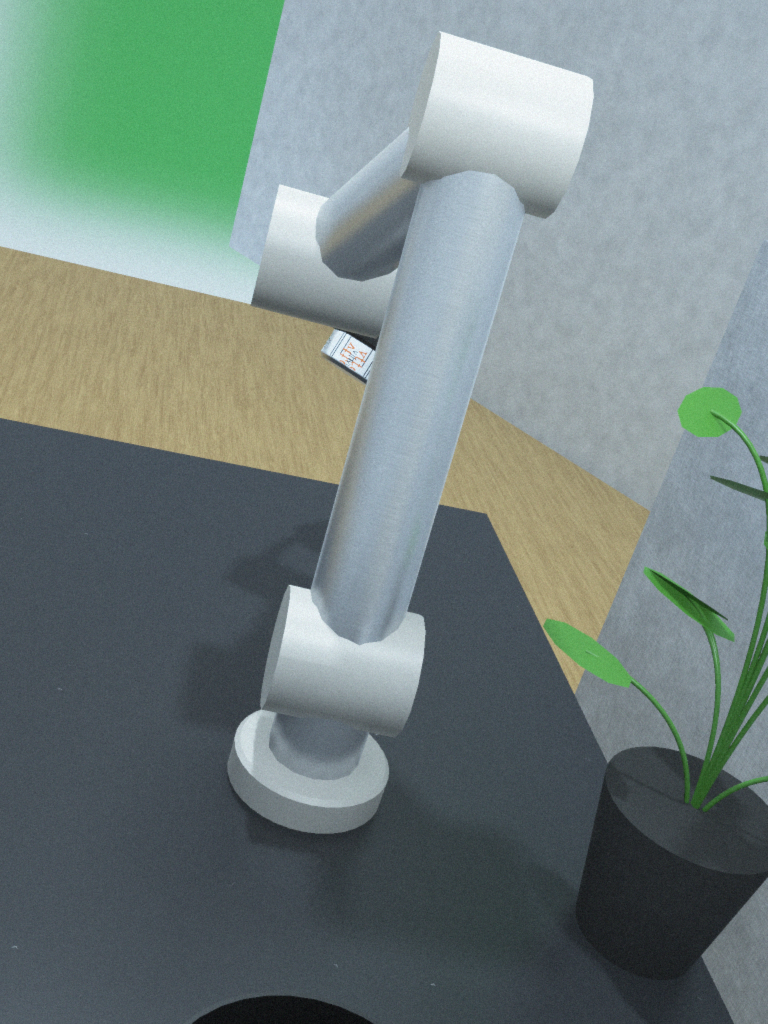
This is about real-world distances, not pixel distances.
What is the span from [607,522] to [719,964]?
2591mm

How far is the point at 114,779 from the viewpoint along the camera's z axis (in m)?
0.936

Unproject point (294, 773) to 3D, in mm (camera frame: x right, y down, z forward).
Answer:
(-72, 210, 949)

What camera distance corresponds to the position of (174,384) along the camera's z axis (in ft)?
12.701

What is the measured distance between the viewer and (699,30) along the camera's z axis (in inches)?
148.41

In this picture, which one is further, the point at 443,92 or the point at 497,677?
the point at 497,677

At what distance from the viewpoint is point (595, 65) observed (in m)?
4.073

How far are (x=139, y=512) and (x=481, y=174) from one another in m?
0.685

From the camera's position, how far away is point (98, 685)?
1039 mm

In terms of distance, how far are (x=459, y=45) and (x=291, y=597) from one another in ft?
1.371

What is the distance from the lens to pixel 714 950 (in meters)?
1.338

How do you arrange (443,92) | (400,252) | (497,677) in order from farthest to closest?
(497,677) → (400,252) → (443,92)

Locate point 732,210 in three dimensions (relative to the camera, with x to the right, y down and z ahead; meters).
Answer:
(1.104, -0.955, 3.735)

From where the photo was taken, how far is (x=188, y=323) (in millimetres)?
4483

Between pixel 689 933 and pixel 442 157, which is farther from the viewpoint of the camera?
pixel 689 933

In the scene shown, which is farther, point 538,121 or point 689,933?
point 689,933

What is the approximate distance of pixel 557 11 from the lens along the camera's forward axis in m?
4.174

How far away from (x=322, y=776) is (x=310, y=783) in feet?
0.040

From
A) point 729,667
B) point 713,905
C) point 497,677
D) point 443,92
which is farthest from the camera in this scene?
point 729,667

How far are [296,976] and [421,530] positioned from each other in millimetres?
328

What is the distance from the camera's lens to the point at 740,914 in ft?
4.276

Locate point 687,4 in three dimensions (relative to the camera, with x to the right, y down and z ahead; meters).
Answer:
(0.976, -1.633, 3.794)

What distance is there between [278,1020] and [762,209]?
11.332 ft
